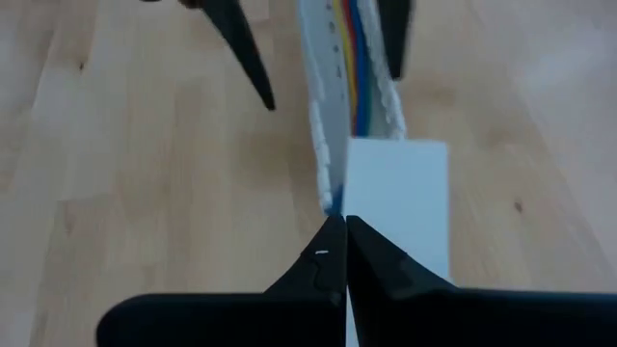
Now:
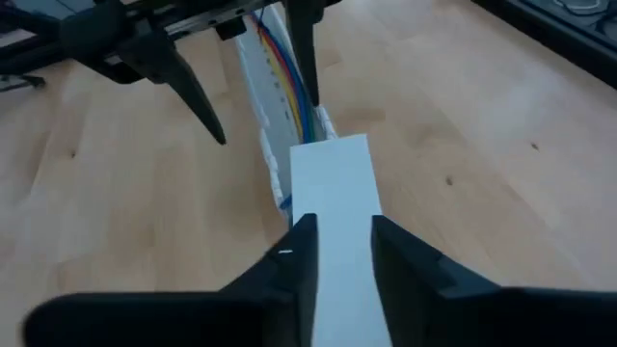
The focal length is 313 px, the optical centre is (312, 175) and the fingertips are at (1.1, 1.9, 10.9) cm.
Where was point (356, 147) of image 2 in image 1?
[431, 158]
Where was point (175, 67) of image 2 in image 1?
[225, 3]
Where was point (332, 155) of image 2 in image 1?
[400, 160]
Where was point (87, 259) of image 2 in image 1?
[95, 203]
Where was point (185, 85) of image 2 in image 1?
[237, 32]
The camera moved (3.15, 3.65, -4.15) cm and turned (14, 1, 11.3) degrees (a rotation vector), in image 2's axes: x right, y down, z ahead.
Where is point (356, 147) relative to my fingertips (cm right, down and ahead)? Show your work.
Match in image 1: (431, 158)
Lens distortion: small
Corrected for the turn = (431, 158) rotated by (-14, -1, -11.3) degrees = (428, 212)
Parallax in x = 428 - 356 = 72 px
Pixels from centre = 428 - 312 = 116 px
Depth = (focal length * move right - pixels from centre * move ahead) / parallax = (313 * 3.15 - 116 * (-4.15)) / 72 = (985.95 - (-481.4)) / 72 = 1467.35 / 72 = 20.4 cm
Right of the camera = (x - centre x) * depth / focal length = (356 - 312) * 20.4 / 313 = 2.9 cm
Down from the camera = (y - centre y) * depth / focal length = (147 - 175) * 20.4 / 313 = -1.8 cm
Offset = (right, down, depth) - fingertips = (2.9, -1.8, 20.4) - (1.1, 1.9, 10.9) = (1.8, -3.7, 9.5) cm
Is that point where the fingertips would close? no
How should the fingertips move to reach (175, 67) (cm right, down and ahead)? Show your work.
Match in image 1: (225, 3)
Lens distortion: small
Corrected for the turn = (225, 3) rotated by (-14, -1, -11.3) degrees = (205, 110)
Parallax in y = 110 - 67 = 43 px
Pixels from centre = 110 - 175 = -65 px
Depth = (focal length * move down - pixels from centre * move ahead) / parallax = (313 * 3.65 - (-65) * (-4.15)) / 43 = (1142.45 - 269.75) / 43 = 872.7 / 43 = 20.3 cm
Right of the camera = (x - centre x) * depth / focal length = (175 - 312) * 20.3 / 313 = -8.9 cm
Down from the camera = (y - centre y) * depth / focal length = (67 - 175) * 20.3 / 313 = -7.0 cm
Offset = (right, down, depth) - fingertips = (-8.9, -7.0, 20.3) - (1.1, 1.9, 10.9) = (-10.0, -8.9, 9.4) cm
Is that point where the fingertips would close? no
